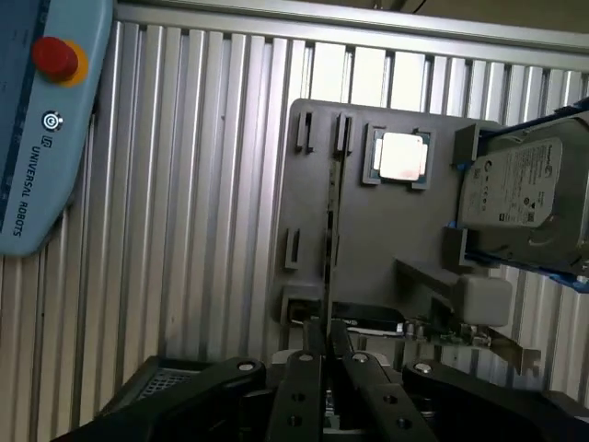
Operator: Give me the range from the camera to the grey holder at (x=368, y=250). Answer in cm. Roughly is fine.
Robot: 35 centimeters
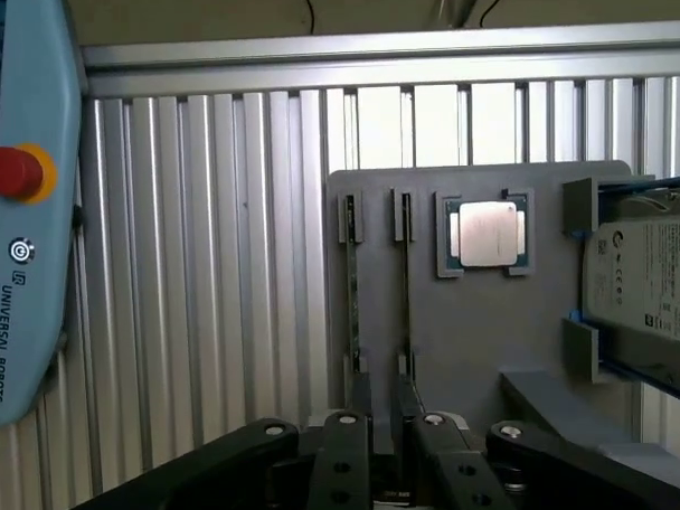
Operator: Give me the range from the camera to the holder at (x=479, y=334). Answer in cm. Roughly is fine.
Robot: 30 centimeters
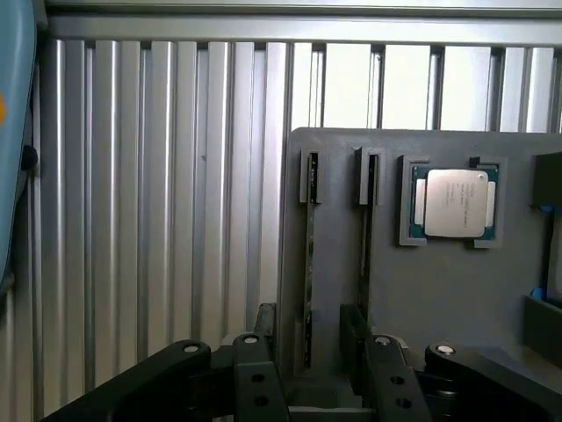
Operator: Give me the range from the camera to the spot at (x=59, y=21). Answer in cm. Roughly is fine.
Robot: 25 centimeters
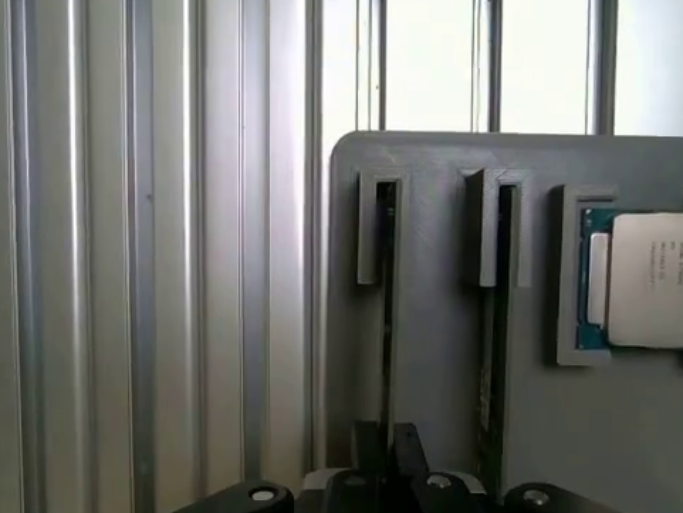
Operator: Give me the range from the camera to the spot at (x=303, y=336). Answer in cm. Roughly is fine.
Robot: 19 centimeters
